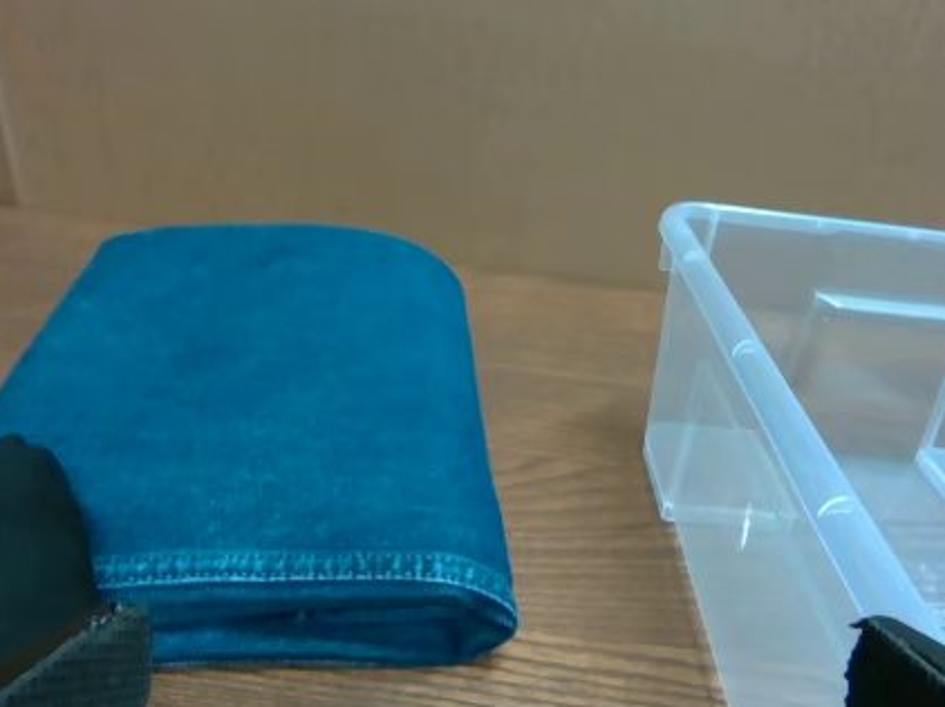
Q1. Which way, and how far, should the hand shift sideways to be centered on the blue cloth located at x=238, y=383, in millimeters? Roughly is fine.
A1. 117 millimetres left or so.

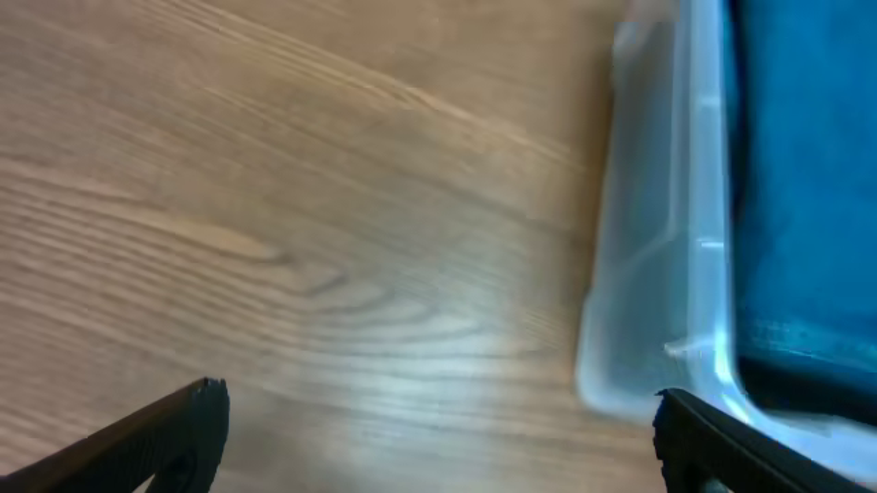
Q2. Which way, and how far, should the hand shift sideways to be centered on the blue cloth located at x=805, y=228, in millimeters? Roughly is fine.
A2. 176 millimetres right or so.

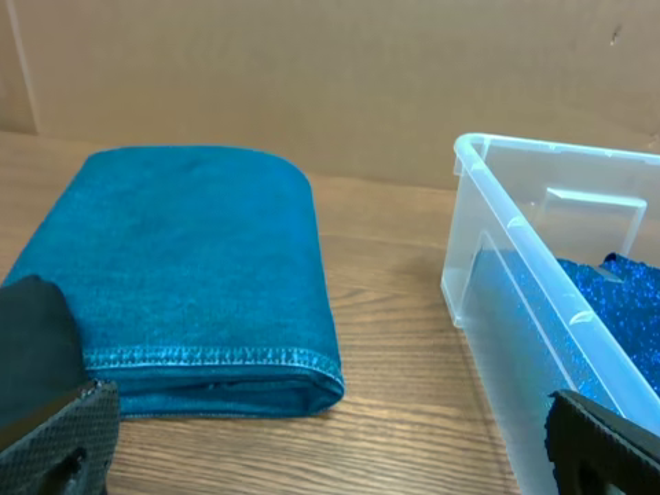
Q3. Which way, and how far, should the hand shift sideways to be centered on the blue cloth located at x=175, y=248, in millimeters? Roughly is fine.
A3. 113 millimetres left or so.

